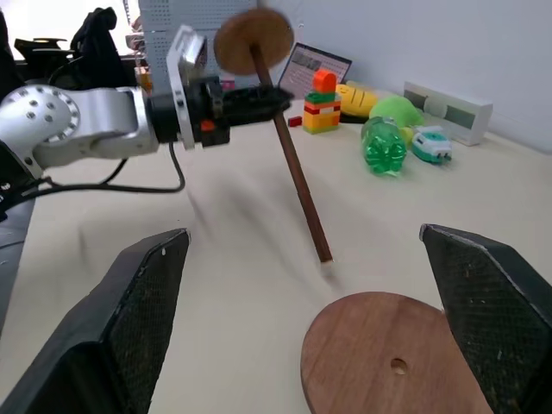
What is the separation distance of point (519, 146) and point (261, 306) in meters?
0.594

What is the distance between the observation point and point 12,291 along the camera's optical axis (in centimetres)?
30.4

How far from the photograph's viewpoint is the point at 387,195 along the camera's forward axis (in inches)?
18.03

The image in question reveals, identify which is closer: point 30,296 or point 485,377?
point 485,377

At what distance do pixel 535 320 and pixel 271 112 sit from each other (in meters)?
0.293

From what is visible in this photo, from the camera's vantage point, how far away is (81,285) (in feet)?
1.016

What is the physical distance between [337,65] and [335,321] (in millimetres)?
876

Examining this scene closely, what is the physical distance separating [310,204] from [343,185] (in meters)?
0.172

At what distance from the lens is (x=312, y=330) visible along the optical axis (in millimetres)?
260

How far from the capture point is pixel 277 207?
0.425m

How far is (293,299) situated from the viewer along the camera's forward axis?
301mm

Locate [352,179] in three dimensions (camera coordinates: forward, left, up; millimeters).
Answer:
(494, -116, 40)

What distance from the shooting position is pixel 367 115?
700 millimetres

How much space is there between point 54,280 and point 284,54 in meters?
0.329

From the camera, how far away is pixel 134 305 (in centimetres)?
6.5

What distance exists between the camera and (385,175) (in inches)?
19.97

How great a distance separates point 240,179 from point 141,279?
0.417 m

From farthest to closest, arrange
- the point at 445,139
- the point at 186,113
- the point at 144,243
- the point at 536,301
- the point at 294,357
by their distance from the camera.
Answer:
the point at 445,139
the point at 186,113
the point at 294,357
the point at 144,243
the point at 536,301

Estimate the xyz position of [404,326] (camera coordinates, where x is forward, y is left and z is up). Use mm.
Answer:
(265, -103, -94)

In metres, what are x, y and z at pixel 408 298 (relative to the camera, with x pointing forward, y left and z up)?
(0.288, -0.116, -0.078)

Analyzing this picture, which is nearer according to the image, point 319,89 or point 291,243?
point 291,243

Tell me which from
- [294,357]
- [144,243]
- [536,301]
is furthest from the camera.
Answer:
[294,357]

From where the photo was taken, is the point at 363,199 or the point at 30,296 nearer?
the point at 30,296
